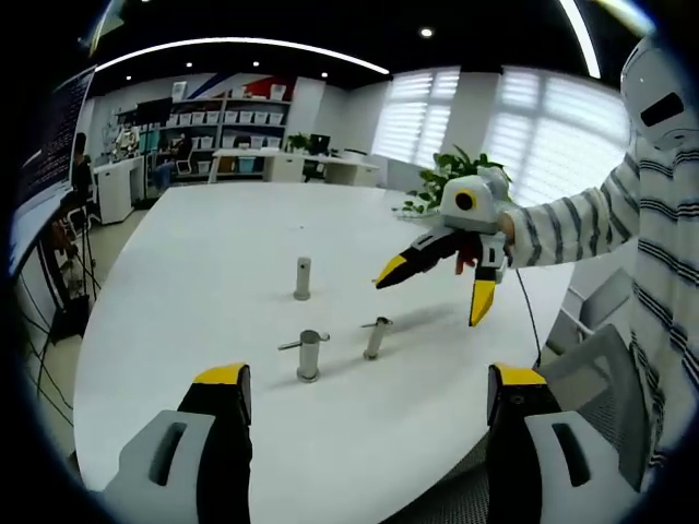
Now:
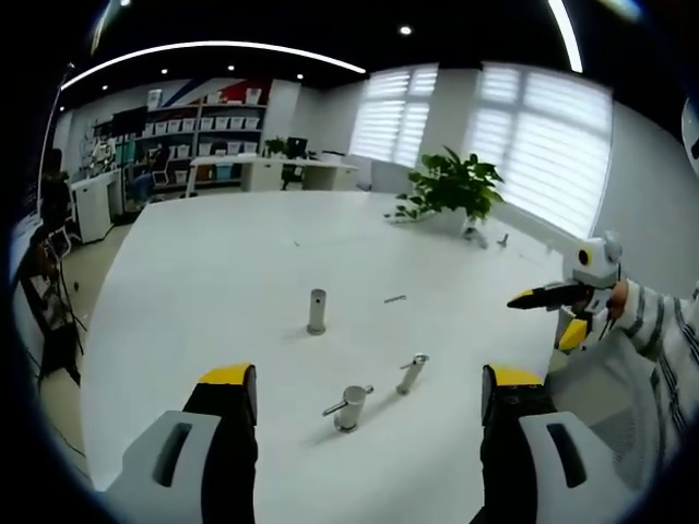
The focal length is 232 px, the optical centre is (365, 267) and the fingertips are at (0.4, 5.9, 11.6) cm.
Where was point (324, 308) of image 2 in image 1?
[309, 274]
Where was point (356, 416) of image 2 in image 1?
[315, 362]
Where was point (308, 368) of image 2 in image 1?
[286, 325]
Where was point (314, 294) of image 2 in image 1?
[299, 261]
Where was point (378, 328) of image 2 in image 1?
[359, 299]
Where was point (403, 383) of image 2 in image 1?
[369, 348]
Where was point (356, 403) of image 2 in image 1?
[311, 345]
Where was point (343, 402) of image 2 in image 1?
[298, 342]
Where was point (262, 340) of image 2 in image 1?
[251, 304]
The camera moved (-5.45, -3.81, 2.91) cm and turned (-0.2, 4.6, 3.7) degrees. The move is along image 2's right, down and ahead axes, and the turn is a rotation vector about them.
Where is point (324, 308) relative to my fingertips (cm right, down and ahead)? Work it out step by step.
Same point in image 1: (309, 274)
Lens distortion: small
With the camera's turn undone = (309, 274) rotated by (0.2, -4.6, -3.7) degrees = (289, 278)
Disparity in x = 289 − 324 = -35 px
Pixels from centre = 289 − 365 = -76 px
Depth = (focal length × move right − pixels from centre × move ahead) / disparity = (232 × (-5.45) − (-76) × 2.91) / (-35) = (-1264.4 − (-221.16)) / (-35) = -1043.24 / (-35) = 29.8 cm
Right of the camera ≈ -5.3 cm
Down from the camera ≈ 5.4 cm
Offset = (right, down, depth) − fingertips = (-5.3, 5.4, 29.8) − (0.4, 5.9, 11.6) = (-5.7, -0.5, 18.2) cm
Is that point where the fingertips would close? no
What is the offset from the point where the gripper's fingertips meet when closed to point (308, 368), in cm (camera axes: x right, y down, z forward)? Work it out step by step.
Same point in image 1: (286, 325)
Lens distortion: small
With the camera's turn undone = (286, 325) rotated by (0.2, -4.6, -3.7) degrees = (269, 332)
Disparity in x = 269 − 308 = -39 px
Pixels from centre = 269 − 365 = -96 px
Depth = (focal length × move right − pixels from centre × move ahead) / disparity = (232 × (-5.45) − (-96) × 2.91) / (-39) = (-1264.4 − (-279.36)) / (-39) = -985.04 / (-39) = 25.3 cm
Right of the camera ≈ -6.7 cm
Down from the camera ≈ 12.0 cm
Offset = (right, down, depth) − fingertips = (-6.7, 12.0, 25.3) − (0.4, 5.9, 11.6) = (-7.1, 6.1, 13.7) cm
Is that point where the fingertips would close? no
